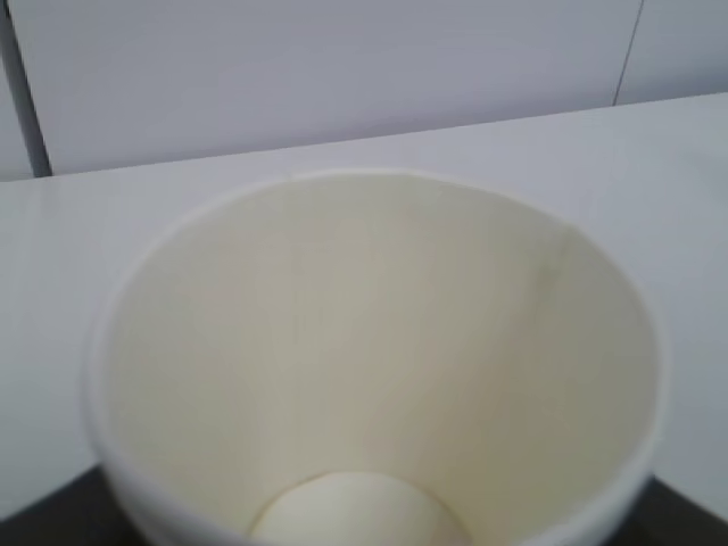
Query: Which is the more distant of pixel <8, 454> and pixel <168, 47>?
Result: Pixel <168, 47>
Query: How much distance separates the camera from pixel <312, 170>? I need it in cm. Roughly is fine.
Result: Roughly 29 cm
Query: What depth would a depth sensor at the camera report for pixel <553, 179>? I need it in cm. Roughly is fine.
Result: Roughly 30 cm
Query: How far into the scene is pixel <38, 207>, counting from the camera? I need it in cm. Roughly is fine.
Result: Roughly 25 cm
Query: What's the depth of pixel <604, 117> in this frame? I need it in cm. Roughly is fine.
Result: Roughly 39 cm
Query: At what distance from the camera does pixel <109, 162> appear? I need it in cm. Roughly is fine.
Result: Roughly 29 cm
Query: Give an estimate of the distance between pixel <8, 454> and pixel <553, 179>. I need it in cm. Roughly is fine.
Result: Roughly 26 cm
